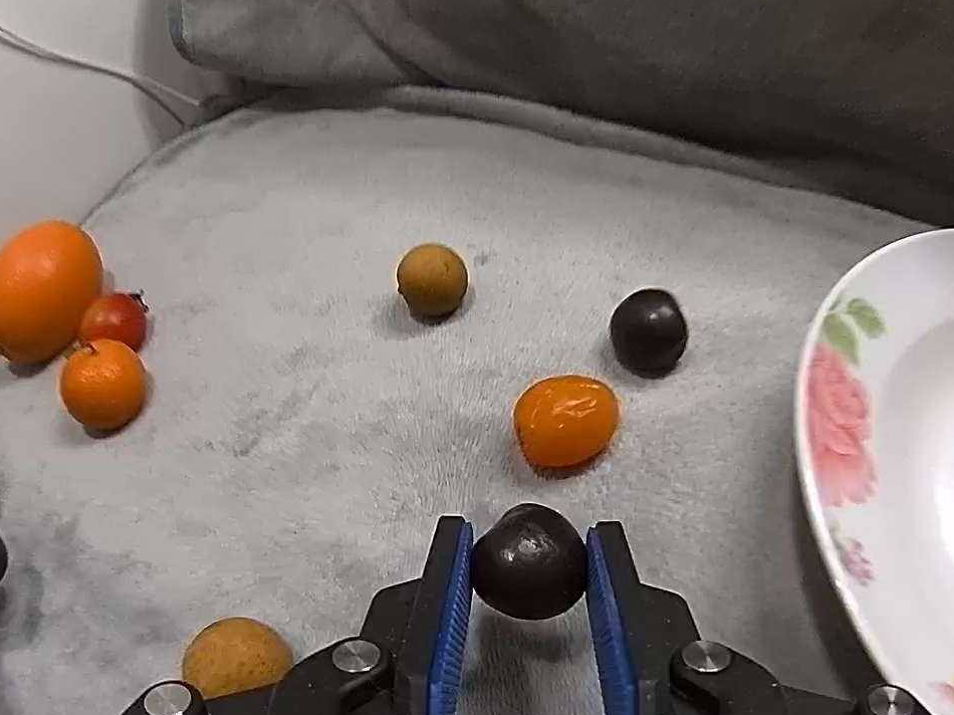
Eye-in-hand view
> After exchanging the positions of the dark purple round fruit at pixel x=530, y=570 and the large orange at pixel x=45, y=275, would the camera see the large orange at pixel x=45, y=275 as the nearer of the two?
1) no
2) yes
2
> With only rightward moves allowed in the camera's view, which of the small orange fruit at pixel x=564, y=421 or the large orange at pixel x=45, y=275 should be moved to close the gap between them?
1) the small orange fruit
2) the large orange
2
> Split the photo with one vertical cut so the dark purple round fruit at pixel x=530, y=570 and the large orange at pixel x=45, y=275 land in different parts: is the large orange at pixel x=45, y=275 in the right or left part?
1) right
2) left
2
